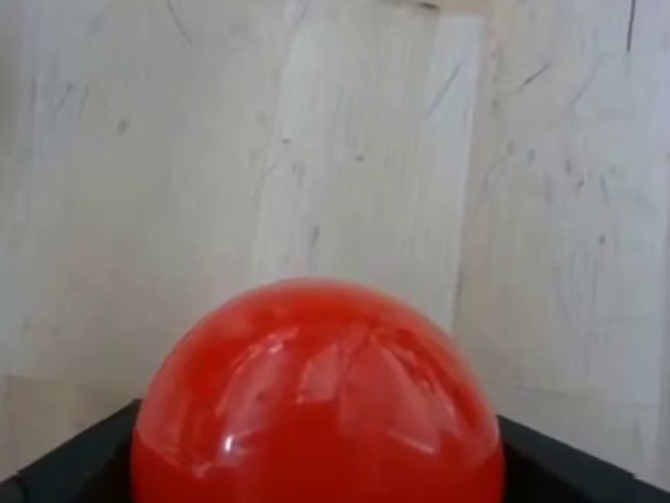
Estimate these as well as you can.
How far does the red ball @ (318, 447) sit from the gripper fingertips? Report lengths in millimetres.
40

